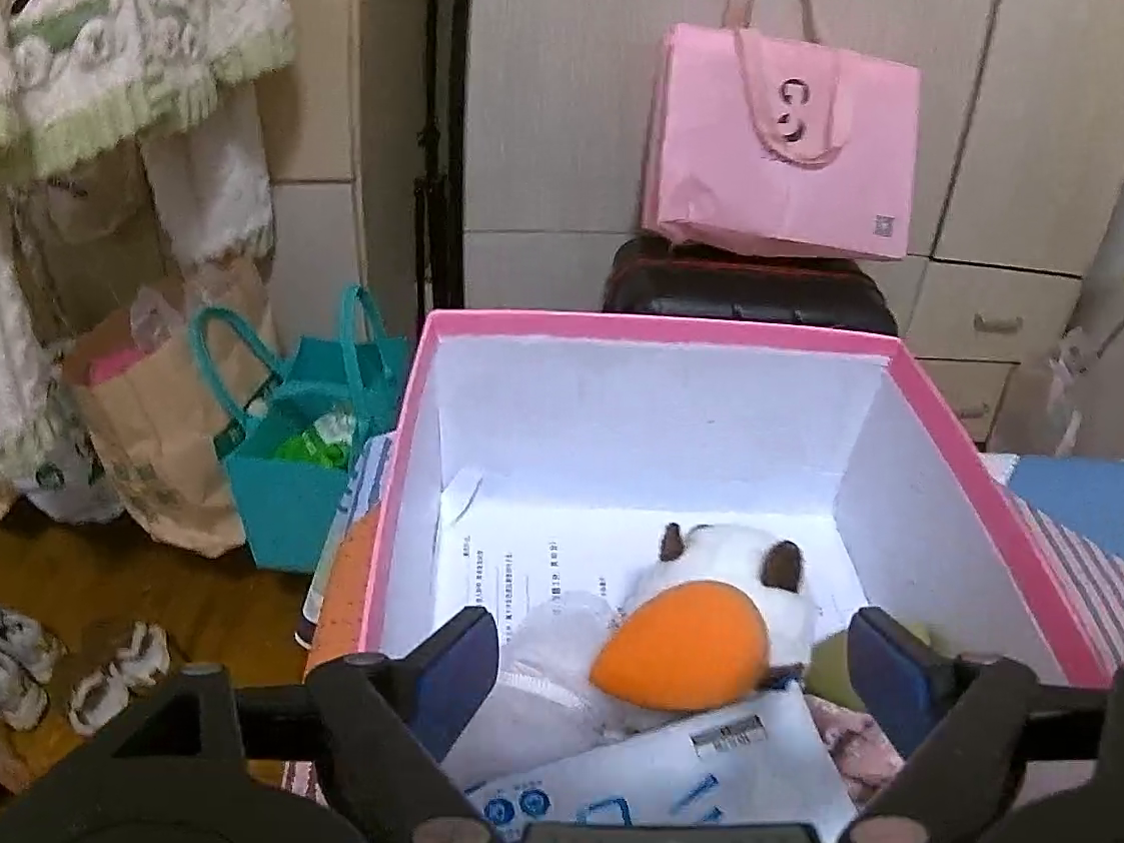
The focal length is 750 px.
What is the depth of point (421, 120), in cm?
108.8
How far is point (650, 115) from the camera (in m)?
0.882
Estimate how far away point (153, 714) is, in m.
0.075
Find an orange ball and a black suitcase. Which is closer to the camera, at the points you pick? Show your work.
Orange ball: at (693, 648), depth ≈ 20.6 cm
Black suitcase: at (654, 281), depth ≈ 85.1 cm
Compare the depths: 20.6 < 85.1
Closer: orange ball
